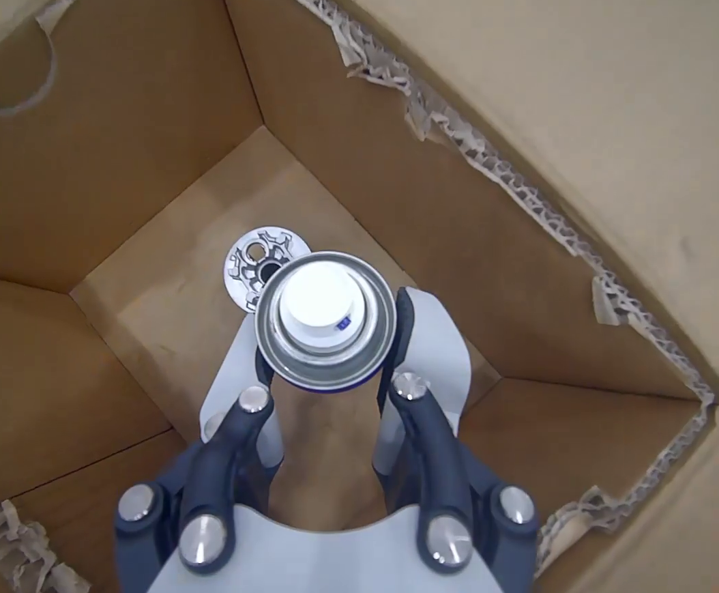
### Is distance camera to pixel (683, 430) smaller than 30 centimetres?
yes

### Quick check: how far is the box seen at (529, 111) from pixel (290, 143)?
19 centimetres

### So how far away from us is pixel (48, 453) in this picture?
15 centimetres

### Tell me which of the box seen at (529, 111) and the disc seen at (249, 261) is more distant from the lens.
the disc

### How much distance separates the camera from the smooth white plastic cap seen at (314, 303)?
9 centimetres

